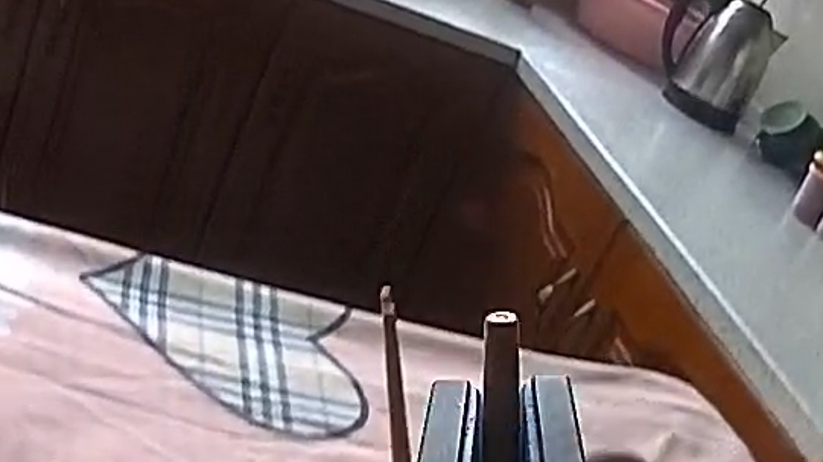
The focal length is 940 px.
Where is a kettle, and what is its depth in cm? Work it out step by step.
Pixel: (706, 70)
Endpoints: (664, 24), (759, 79)
Span in the image = sqrt((759 - 664)^2 + (79 - 24)^2) = 110 px
Physical span: about 19.5 cm
Depth = focal length * physical span / span in the image = 940 * 19.5 / 110 = 166.6 cm
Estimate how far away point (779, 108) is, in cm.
157.2
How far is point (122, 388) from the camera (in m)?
0.493
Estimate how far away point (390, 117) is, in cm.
145.6
